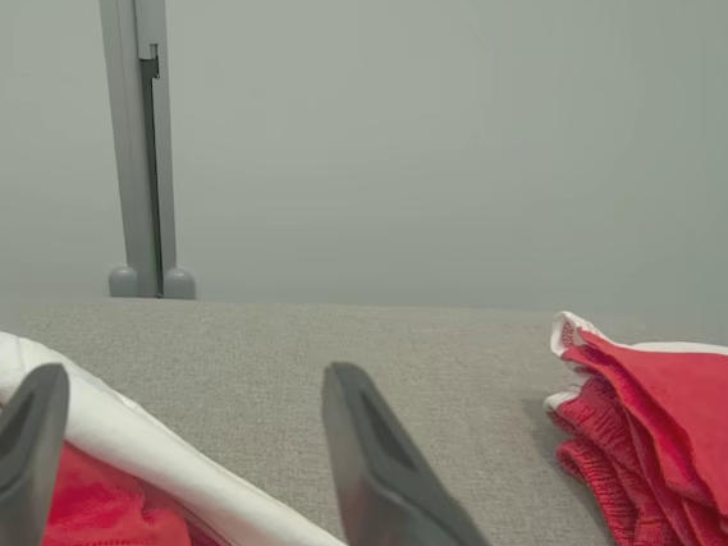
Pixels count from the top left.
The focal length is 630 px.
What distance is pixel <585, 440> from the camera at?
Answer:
Pixel <585, 440> sits about 32.5 cm away.
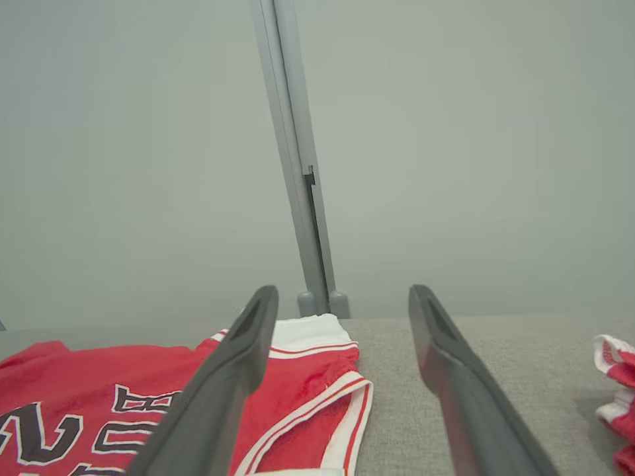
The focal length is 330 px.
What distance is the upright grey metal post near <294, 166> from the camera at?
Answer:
The upright grey metal post near <294, 166> sits about 62.8 cm away.
